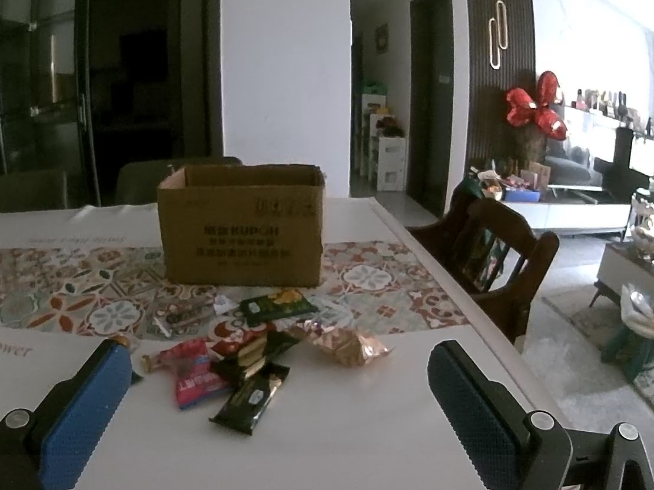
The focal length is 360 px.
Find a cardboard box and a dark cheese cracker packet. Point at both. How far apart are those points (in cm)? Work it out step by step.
Cardboard box: pixel (233, 225), depth: about 48.6 cm
Dark cheese cracker packet: pixel (243, 409), depth: about 29.6 cm
Difference in the image plane: about 17.0 cm
Depth difference = 48.6 - 29.6 = 19.0 cm
Straight-line distance = sqrt(difference in the image plane^2 + depth difference^2) = sqrt(17.0^2 + 19.0^2) = 25.5 cm
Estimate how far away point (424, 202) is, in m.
3.379
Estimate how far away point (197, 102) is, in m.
1.674
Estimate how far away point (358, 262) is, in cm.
59.4
